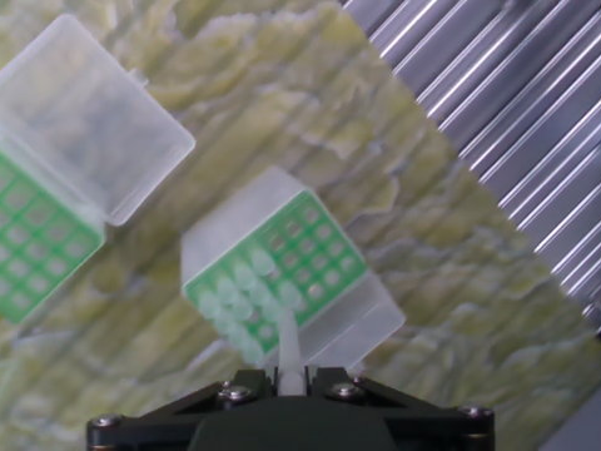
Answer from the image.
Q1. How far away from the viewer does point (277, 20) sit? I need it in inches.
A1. roughly 20.2 inches

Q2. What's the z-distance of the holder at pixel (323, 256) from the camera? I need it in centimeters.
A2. roughly 44.5 centimeters

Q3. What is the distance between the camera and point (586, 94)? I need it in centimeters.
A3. roughly 62.2 centimeters

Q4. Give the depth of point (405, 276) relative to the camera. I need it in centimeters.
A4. roughly 62.7 centimeters

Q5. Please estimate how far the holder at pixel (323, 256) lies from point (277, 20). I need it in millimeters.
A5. roughly 225 millimeters

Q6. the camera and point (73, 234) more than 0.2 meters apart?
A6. yes

